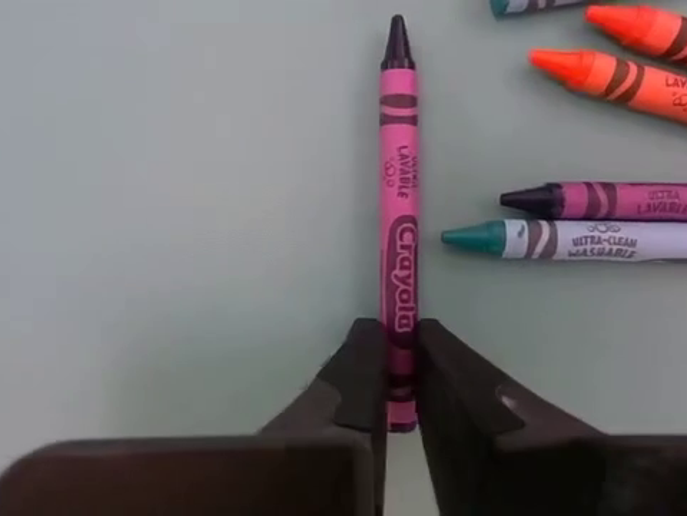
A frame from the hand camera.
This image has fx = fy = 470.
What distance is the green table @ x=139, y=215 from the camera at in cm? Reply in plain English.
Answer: 10.5 cm from the camera.
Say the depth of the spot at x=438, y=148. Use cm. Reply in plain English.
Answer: 10.6 cm.
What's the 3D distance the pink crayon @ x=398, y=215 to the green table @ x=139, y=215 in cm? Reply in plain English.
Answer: 5.8 cm
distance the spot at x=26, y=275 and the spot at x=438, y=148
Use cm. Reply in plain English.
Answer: Around 9.8 cm, point to point.
